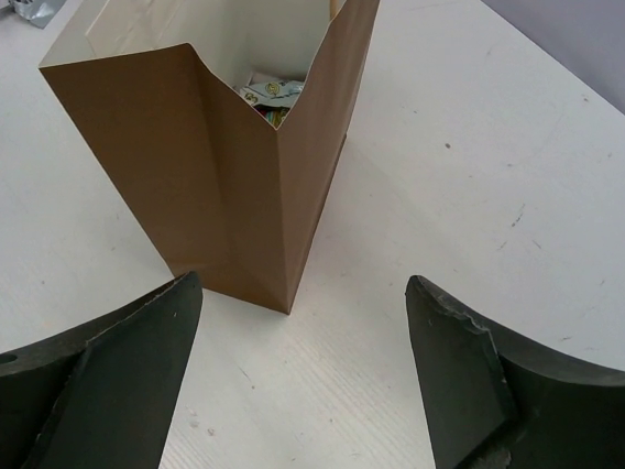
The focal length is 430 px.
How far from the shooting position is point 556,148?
0.498 meters

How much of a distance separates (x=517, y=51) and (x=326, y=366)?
469mm

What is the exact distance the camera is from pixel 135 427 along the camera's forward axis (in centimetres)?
9.9

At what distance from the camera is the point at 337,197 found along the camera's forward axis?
1.476ft

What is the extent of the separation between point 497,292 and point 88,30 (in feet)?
1.299

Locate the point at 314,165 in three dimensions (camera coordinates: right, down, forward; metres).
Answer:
(0.001, -0.041, 0.259)

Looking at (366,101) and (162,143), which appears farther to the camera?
(366,101)

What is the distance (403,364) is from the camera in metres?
0.390

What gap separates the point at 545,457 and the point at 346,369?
0.335 meters

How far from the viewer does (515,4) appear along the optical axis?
563 millimetres

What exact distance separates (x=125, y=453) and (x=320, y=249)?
0.338 meters

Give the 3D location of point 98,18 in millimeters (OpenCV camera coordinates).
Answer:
(-91, -92, 184)

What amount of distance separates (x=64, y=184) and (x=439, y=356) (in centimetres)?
43.5

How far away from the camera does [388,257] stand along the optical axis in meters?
0.429

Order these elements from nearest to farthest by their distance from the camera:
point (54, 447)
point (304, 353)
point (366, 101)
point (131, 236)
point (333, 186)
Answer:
point (54, 447) → point (304, 353) → point (131, 236) → point (333, 186) → point (366, 101)

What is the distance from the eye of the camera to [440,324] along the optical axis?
0.358 feet

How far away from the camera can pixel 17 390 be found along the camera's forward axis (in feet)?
0.200

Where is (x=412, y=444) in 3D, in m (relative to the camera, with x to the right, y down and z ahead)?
(0.086, 0.180, 0.365)

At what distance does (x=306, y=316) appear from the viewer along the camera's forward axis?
400 mm

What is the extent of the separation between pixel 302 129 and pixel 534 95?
1.485ft

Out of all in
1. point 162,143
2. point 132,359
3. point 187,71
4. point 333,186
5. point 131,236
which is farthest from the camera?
point 333,186

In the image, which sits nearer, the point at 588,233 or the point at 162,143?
the point at 162,143

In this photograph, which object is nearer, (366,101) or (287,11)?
(287,11)
